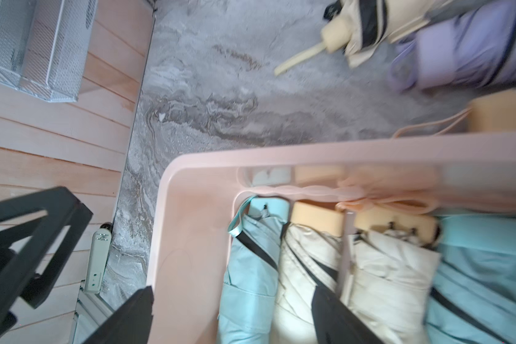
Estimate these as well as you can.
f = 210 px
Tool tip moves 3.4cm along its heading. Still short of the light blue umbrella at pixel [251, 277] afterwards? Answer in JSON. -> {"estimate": true}
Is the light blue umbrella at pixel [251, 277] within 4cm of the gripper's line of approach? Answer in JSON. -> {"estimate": false}
